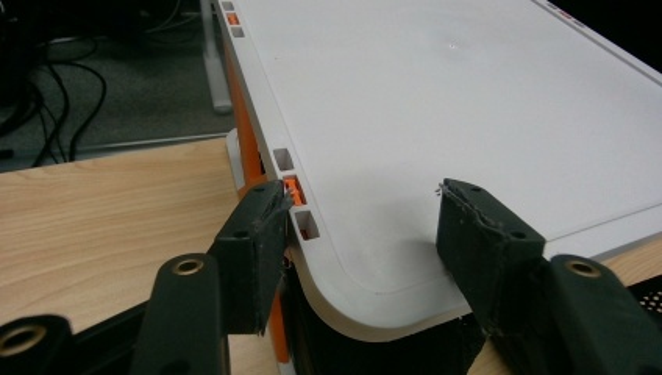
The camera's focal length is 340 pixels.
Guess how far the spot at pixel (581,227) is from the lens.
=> ~0.118 m
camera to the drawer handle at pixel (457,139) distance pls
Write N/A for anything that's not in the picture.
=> N/A
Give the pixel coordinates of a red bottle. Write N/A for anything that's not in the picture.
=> N/A
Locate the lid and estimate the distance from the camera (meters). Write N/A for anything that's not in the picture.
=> (437,117), 0.146 m
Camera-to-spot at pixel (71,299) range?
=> ~0.235 m
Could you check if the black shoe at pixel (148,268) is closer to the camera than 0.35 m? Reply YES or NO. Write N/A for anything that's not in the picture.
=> N/A
